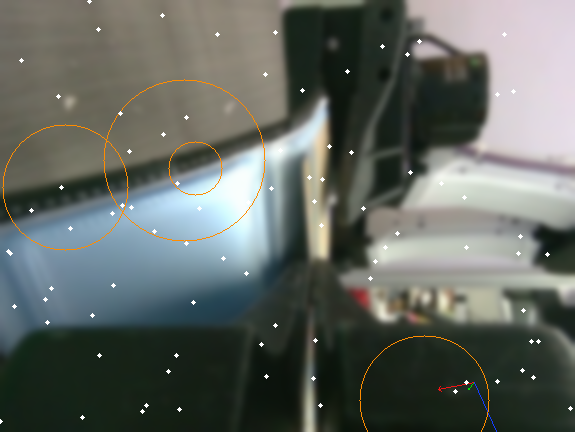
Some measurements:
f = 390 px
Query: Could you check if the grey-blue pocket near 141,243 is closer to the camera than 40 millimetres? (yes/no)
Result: No
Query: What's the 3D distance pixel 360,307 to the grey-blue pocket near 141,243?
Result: 58 millimetres
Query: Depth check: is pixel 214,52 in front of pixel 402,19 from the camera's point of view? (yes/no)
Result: No
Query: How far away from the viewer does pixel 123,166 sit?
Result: 307 millimetres
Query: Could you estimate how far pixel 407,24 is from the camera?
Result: 194 millimetres
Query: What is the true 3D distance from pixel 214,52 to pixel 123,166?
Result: 212 millimetres
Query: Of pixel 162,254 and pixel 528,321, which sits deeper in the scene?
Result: Pixel 528,321
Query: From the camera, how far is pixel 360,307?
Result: 94 millimetres
